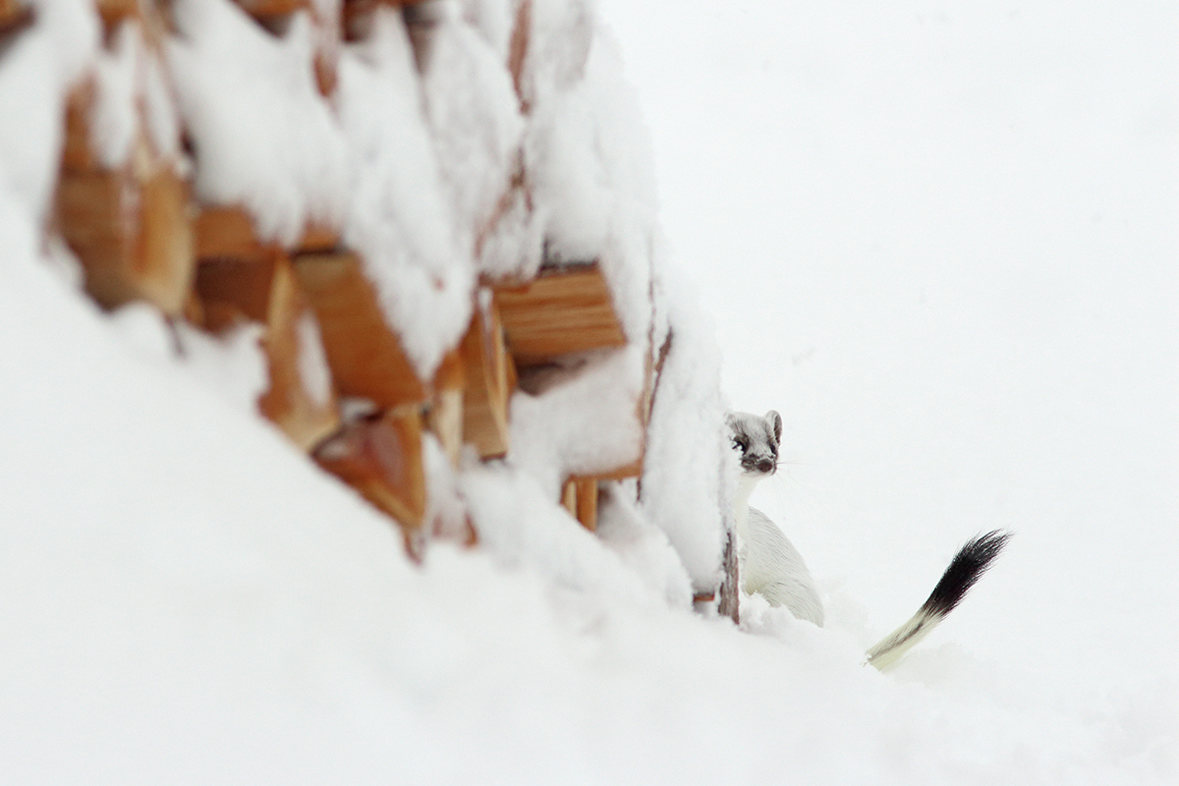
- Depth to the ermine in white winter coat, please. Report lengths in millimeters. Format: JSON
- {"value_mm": 964}
